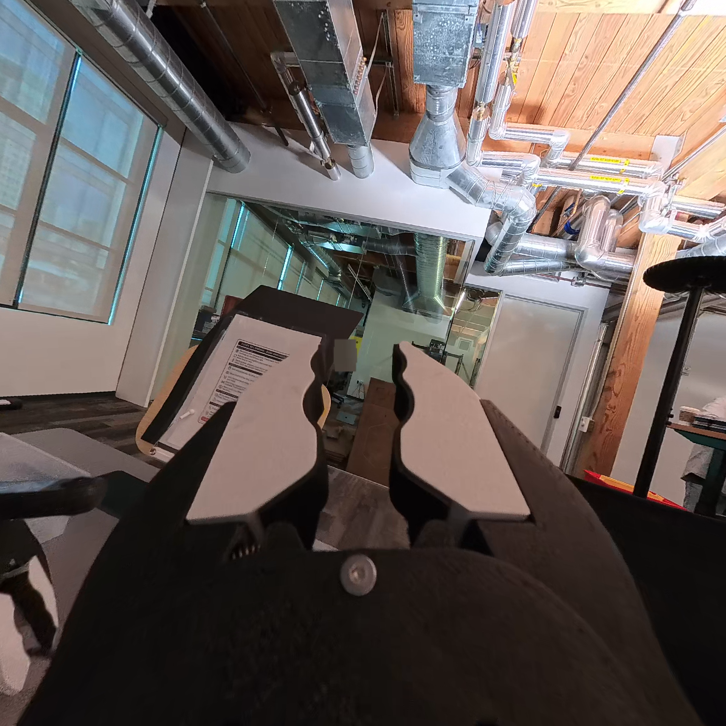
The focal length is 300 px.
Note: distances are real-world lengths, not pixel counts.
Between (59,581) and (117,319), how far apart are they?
11.325 feet

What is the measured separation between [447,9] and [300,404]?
2223 mm

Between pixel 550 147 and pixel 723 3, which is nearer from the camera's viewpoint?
pixel 723 3

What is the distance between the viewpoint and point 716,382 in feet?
12.394

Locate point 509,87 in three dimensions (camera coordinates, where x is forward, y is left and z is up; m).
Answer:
(1.925, -0.929, 1.739)

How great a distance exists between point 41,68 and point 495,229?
3.888 metres

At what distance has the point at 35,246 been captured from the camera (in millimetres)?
2401

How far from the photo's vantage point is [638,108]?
89.18 inches

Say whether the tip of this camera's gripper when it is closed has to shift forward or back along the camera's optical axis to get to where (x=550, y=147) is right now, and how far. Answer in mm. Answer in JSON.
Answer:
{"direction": "forward", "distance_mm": 2187}

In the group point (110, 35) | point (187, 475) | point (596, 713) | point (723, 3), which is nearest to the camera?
point (596, 713)

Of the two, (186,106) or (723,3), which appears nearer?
(723,3)

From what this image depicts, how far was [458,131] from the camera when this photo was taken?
7.440 ft

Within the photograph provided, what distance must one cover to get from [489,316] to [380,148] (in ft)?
7.651

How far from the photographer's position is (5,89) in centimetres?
205.4

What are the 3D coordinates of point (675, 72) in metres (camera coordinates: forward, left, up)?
(1.978, -2.030, 1.887)

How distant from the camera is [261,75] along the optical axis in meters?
2.936

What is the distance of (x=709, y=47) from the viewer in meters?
1.811

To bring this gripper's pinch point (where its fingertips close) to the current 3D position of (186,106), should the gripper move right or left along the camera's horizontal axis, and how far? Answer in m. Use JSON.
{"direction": "left", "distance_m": 1.437}

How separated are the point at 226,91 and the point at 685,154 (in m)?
4.130

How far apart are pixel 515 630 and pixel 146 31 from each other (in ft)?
10.910

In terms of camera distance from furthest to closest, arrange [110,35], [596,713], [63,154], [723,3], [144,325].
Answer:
[144,325], [63,154], [110,35], [723,3], [596,713]

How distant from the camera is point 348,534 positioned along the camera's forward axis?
196.4cm

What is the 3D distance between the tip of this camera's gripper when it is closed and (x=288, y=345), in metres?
0.486

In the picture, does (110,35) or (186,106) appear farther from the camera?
(186,106)

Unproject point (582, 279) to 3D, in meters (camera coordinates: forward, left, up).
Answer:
(3.516, -2.529, 0.967)

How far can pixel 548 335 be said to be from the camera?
3.769 metres

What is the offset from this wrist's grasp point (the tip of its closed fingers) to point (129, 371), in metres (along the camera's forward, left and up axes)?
(3.076, 2.464, -0.101)
